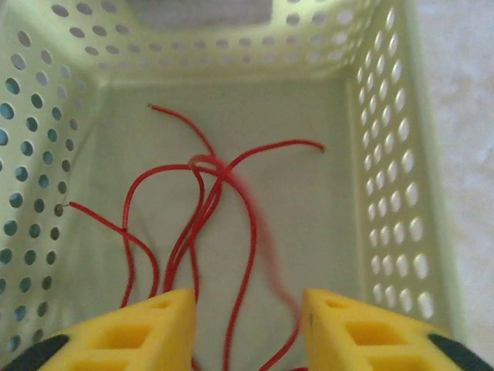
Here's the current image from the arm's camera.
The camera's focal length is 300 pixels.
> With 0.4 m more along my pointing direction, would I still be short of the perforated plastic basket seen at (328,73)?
No
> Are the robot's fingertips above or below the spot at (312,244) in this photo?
Below
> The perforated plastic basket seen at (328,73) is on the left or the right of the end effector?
Right
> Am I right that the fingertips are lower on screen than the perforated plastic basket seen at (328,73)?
Yes
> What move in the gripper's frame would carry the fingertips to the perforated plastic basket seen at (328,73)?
Right: 0.058 m, then up: 0.053 m, then forward: 0.160 m
